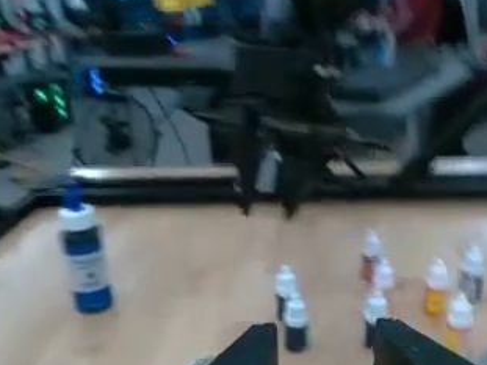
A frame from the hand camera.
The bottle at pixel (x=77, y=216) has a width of 0.032 metres.
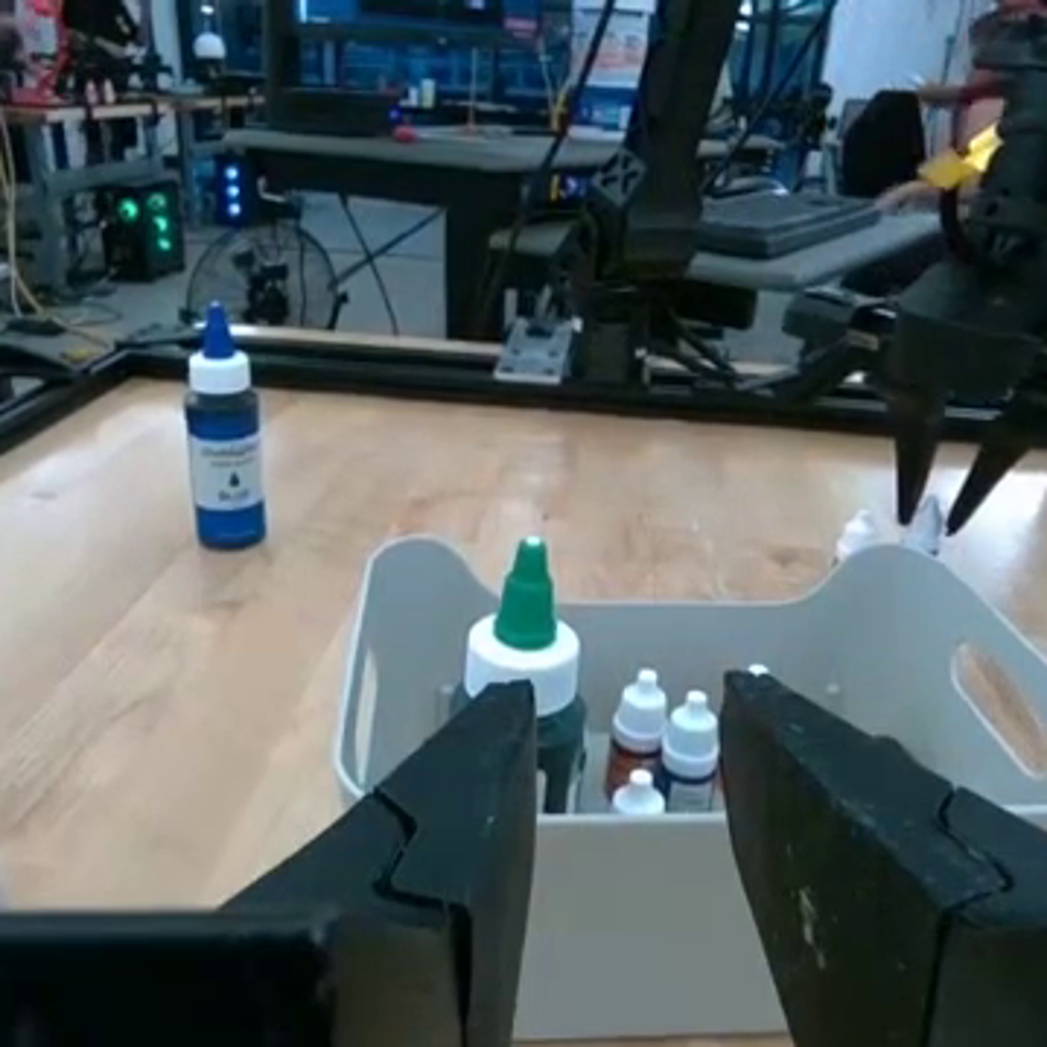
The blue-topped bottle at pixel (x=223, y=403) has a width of 0.031 metres.
